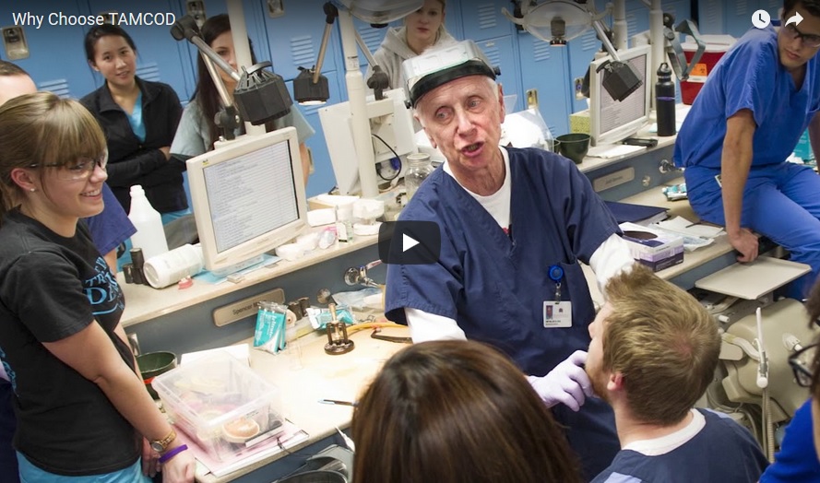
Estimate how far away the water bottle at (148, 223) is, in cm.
240.4
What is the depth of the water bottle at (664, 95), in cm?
345.9
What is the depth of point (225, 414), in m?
1.867
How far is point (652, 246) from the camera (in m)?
2.631
